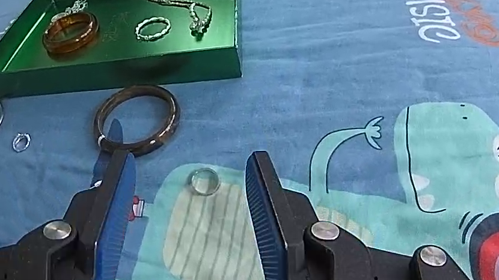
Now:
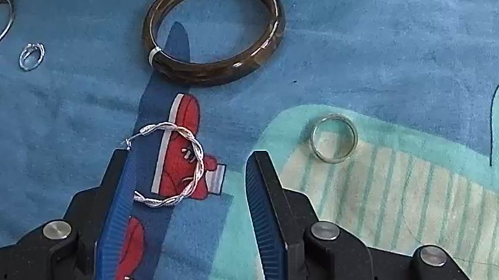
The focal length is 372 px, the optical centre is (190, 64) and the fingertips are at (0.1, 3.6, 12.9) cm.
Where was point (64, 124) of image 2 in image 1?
[47, 184]
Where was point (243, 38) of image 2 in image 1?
[154, 126]
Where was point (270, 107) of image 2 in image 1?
[169, 166]
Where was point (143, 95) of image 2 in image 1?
[95, 164]
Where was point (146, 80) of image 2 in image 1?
[97, 155]
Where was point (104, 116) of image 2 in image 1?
[72, 177]
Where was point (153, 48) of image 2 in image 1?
[100, 135]
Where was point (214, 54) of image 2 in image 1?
[137, 138]
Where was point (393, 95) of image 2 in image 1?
[243, 154]
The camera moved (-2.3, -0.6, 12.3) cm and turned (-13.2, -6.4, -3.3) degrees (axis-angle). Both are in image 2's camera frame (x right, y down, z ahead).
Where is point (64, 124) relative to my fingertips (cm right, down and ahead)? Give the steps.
In image 1: (47, 184)
Lens distortion: too large to triangulate
Estimated depth: about 18.9 cm
Right of the camera: about -6.7 cm
Down from the camera: about 3.2 cm
Offset = (right, down, depth) - fingertips = (-6.7, 3.2, 18.9) - (0.1, 3.6, 12.9) = (-6.8, -0.4, 6.0) cm
Between the fingers? no
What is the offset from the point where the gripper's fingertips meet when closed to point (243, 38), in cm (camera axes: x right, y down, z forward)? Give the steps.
In image 1: (154, 126)
Lens distortion: small
Corrected for the turn = (154, 126) rotated by (13.2, 6.4, 3.3) degrees = (195, 39)
Shift in x = 195 - 243 = -48 px
Pixels from centre = 195 - 190 = 5 px
Depth = (focal length * move right - pixels from centre * move ahead) / shift = (372 * (-2.3) - 5 * 12.3) / (-48) = (-855.6 - 61.5) / (-48) = -917.1 / (-48) = 19.1 cm
Right of the camera = (x - centre x) * depth / focal length = (243 - 190) * 19.1 / 372 = 2.7 cm
Down from the camera = (y - centre y) * depth / focal length = (38 - 64) * 19.1 / 372 = -1.3 cm
Offset = (right, down, depth) - fingertips = (2.7, -1.3, 19.1) - (0.1, 3.6, 12.9) = (2.6, -4.9, 6.2) cm
Between the fingers? no
